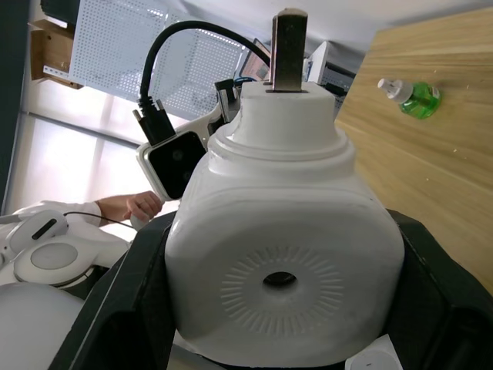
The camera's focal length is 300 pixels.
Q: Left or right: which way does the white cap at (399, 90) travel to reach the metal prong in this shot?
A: left
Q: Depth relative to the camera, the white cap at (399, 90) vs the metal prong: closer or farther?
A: farther
